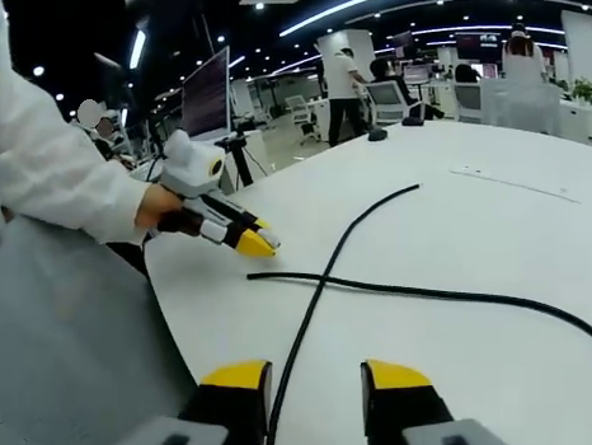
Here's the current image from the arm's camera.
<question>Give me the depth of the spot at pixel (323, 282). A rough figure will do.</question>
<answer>29 cm</answer>
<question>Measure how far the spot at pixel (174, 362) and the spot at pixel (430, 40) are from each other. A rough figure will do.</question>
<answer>690 cm</answer>
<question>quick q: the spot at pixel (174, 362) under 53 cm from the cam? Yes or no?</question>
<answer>yes</answer>
